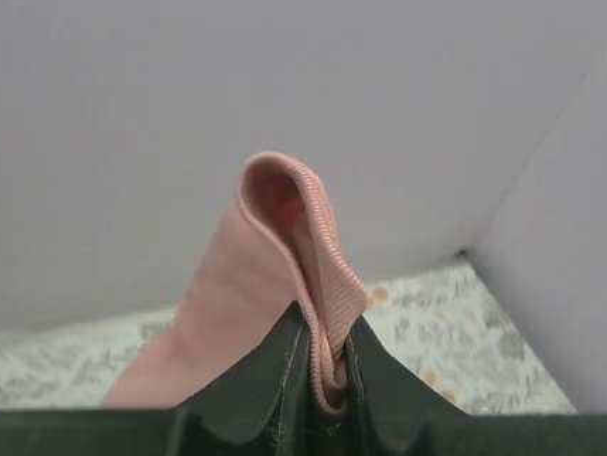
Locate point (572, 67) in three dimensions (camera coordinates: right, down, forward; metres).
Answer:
(0.392, -0.234, 0.794)

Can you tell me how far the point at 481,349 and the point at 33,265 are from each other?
0.67 m

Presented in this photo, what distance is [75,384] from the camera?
69.0 centimetres

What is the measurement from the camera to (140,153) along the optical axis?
0.61 m

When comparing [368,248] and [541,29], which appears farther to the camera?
[368,248]

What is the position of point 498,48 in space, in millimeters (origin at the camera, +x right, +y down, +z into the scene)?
(252, -230, 710)

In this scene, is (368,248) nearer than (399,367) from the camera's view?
No

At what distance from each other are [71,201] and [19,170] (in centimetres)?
6.6

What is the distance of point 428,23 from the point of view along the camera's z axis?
636 millimetres

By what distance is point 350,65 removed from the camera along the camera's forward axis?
0.64 m

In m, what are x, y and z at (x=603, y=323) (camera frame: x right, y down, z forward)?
(0.452, 0.144, 0.806)

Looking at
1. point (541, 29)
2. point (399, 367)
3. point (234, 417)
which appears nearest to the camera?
point (234, 417)

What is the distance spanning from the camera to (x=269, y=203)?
5.69 inches

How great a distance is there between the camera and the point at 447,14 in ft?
2.09

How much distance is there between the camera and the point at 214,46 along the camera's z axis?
552 millimetres

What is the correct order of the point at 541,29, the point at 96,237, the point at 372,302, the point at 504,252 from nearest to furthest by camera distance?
the point at 96,237 < the point at 541,29 < the point at 372,302 < the point at 504,252

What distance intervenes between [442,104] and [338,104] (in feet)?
0.53

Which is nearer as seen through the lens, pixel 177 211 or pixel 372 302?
pixel 177 211

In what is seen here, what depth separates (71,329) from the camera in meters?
0.74

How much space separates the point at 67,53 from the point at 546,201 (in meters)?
0.72

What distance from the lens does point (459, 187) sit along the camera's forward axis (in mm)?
896

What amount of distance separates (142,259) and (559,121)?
25.64 inches

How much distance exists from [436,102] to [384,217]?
0.21m
